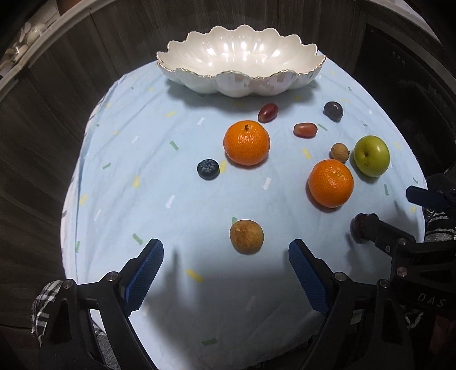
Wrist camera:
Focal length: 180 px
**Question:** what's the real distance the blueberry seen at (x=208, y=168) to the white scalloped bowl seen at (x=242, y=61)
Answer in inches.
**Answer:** Approx. 11.1 inches.

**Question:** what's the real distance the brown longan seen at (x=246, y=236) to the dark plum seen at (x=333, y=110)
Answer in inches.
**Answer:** Approx. 8.3 inches.

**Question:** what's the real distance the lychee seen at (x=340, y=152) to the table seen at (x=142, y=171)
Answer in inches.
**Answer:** Approx. 8.9 inches.

